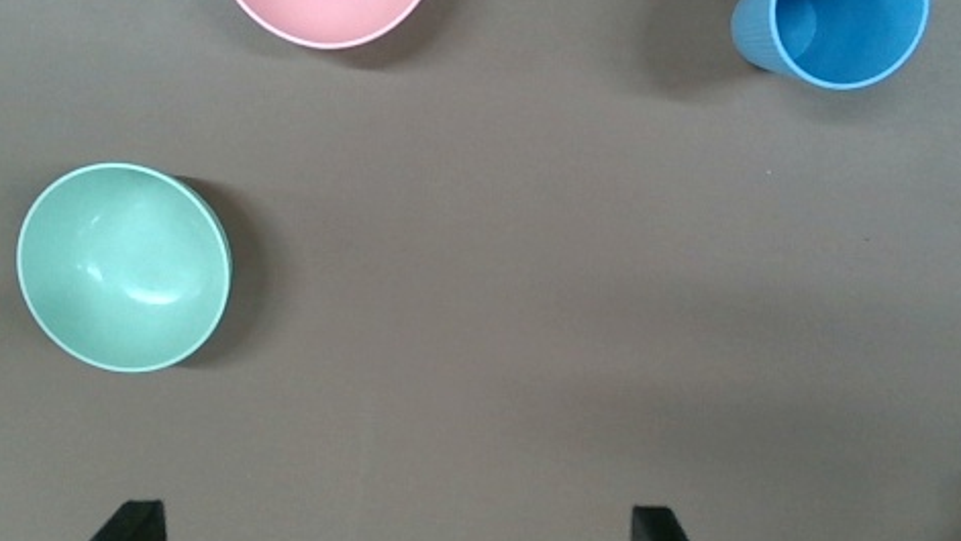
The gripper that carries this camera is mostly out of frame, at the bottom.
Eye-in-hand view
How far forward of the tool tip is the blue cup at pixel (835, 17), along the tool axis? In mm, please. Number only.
339

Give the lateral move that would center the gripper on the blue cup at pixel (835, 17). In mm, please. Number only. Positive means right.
+247

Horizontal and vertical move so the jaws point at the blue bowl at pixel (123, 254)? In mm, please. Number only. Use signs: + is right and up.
(-216, +3)

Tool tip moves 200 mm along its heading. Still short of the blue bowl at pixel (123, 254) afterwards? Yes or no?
yes

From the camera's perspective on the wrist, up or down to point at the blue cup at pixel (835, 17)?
up

